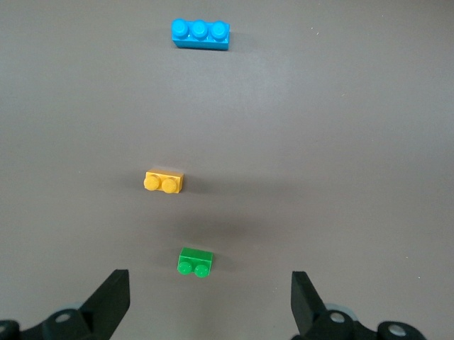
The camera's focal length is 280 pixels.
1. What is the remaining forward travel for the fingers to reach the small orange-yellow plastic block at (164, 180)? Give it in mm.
Around 325 millimeters.
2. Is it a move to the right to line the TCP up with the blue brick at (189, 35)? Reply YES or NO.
NO.
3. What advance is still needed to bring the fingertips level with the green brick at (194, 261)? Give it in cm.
Around 35.0 centimeters.
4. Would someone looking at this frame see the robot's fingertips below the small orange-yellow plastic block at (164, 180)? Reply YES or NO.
YES.
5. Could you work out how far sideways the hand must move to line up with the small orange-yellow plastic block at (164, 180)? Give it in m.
0.104 meters left.
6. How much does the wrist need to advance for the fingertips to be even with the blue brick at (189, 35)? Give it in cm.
Around 31.3 centimeters.
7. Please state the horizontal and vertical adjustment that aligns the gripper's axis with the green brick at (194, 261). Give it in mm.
56 millimeters left; 139 millimeters down.
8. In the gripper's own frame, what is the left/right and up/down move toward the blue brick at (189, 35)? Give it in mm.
56 millimeters left; 265 millimeters up.
